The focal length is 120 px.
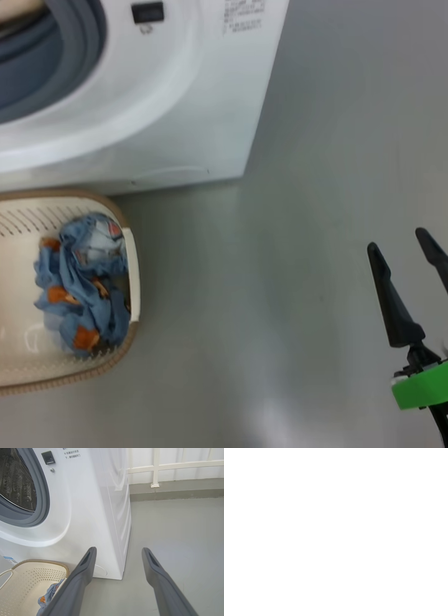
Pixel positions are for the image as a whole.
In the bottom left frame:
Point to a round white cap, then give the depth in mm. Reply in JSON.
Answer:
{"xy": [100, 570], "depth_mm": 439}

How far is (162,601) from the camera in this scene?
6.1 cm

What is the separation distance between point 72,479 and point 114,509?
0.470ft

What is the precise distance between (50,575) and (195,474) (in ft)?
4.10

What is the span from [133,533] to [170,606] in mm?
639

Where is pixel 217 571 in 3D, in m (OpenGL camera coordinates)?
(0.421, -0.159, -0.425)

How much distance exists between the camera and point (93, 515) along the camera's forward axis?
274mm

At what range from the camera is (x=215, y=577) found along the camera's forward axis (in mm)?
411

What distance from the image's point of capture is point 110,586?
1.567 ft

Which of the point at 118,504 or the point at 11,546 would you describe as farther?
the point at 11,546

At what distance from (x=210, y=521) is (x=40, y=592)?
972 mm

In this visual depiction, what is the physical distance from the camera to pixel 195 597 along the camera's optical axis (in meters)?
0.38

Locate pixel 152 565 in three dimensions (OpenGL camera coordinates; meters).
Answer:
(0.029, -0.024, -0.078)

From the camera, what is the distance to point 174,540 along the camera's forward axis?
0.59 m

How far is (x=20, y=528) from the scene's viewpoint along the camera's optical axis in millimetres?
403

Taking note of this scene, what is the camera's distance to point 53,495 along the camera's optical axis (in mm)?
283

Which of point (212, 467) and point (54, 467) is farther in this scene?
point (212, 467)

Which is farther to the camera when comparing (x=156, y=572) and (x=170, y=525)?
(x=170, y=525)
